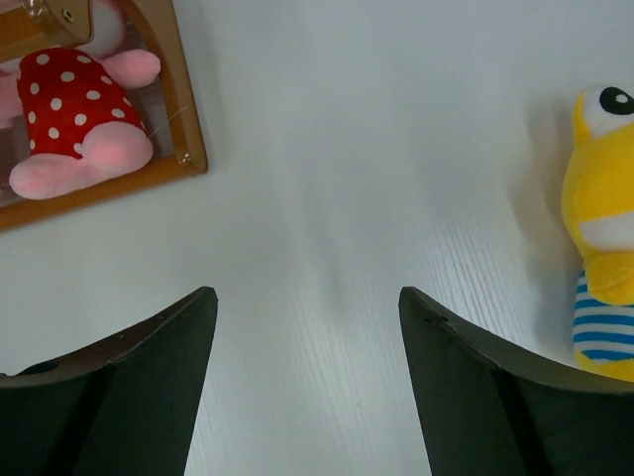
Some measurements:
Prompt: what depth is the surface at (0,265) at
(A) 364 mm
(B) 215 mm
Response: (A)

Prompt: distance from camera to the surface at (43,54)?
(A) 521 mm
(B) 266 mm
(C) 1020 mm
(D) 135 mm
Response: (B)

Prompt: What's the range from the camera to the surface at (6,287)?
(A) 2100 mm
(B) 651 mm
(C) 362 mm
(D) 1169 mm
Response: (C)

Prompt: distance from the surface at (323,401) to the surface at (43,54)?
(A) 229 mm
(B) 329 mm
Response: (B)

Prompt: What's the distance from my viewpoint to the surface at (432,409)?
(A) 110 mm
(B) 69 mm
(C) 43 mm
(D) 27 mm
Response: (A)

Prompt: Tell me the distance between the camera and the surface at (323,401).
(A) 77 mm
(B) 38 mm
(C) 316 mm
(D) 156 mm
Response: (C)

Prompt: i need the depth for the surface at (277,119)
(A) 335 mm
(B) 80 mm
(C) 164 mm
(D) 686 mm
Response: (A)

